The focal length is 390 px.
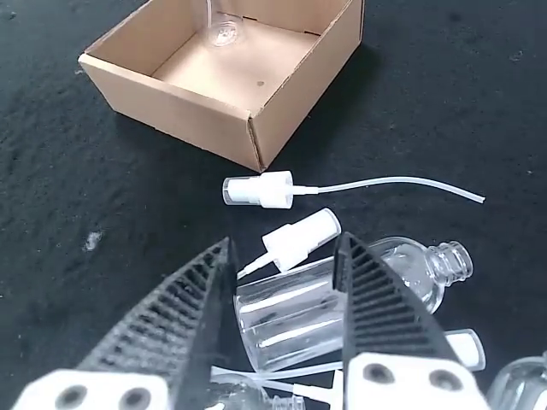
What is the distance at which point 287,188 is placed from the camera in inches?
9.26

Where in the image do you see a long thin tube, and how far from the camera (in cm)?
(400, 180), 24.0 cm

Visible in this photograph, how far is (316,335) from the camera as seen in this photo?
0.614ft

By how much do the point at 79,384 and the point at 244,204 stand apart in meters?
0.177

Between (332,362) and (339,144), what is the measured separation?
0.141 meters

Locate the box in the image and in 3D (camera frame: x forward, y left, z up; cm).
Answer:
(167, 98), at (25.0, 6.5, 6.6)

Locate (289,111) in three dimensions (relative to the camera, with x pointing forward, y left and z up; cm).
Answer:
(25.4, -1.4, 5.8)

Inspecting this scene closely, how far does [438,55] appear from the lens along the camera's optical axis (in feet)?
0.977

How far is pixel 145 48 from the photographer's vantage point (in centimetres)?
31.9

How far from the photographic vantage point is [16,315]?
0.237 meters

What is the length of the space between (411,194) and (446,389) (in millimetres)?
172

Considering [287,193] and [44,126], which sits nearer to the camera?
[287,193]

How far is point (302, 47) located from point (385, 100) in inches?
3.56

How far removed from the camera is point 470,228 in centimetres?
21.6

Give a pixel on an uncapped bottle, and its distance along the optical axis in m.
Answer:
[427, 265], 0.187 m

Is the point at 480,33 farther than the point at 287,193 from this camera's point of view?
Yes

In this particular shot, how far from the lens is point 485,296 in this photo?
0.639 ft

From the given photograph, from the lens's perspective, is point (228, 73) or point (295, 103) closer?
point (295, 103)

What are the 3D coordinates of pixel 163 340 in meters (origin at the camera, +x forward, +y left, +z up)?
(0.093, 0.025, -0.033)

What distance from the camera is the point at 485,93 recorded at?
0.269 meters
